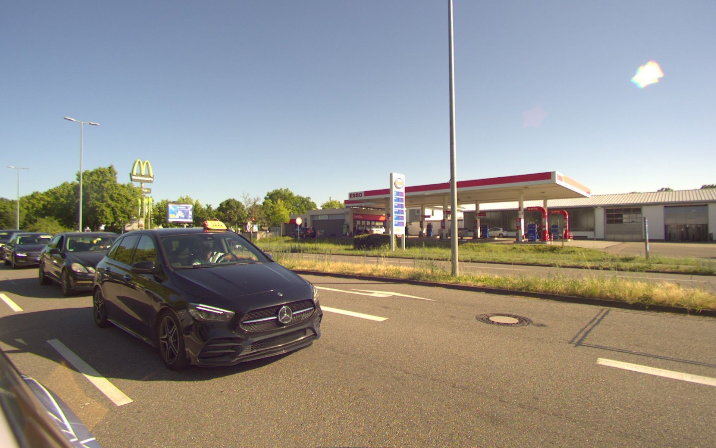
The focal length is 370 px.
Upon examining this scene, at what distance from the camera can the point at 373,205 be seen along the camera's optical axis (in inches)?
2037

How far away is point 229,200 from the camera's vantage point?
242ft

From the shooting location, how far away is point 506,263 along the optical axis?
67.4ft

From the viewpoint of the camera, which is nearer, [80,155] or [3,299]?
[3,299]

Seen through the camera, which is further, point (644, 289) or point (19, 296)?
point (19, 296)

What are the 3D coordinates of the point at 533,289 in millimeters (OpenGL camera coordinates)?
(3944, -1399, -8091)

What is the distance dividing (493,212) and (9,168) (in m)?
68.9

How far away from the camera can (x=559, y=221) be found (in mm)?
41484

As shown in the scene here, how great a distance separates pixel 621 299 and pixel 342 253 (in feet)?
76.2

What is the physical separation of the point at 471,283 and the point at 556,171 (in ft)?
86.9

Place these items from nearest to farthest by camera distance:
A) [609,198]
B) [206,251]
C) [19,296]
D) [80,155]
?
[206,251] → [19,296] → [80,155] → [609,198]

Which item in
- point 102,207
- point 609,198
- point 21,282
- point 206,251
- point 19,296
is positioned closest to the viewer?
point 206,251

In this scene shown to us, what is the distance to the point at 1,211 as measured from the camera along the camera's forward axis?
52.6 m

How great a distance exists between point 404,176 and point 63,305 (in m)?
27.9

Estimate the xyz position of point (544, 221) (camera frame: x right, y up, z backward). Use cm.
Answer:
(2178, 11, -4221)

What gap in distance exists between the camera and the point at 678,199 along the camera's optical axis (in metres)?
44.0

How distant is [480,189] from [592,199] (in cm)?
2911

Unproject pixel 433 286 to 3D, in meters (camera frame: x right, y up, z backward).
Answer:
(2.04, -1.57, -9.36)

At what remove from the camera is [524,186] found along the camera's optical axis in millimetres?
32277

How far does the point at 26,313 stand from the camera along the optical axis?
688cm

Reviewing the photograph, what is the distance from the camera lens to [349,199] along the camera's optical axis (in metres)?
45.8

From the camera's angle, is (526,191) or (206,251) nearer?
(206,251)

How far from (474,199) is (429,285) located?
39.1 metres
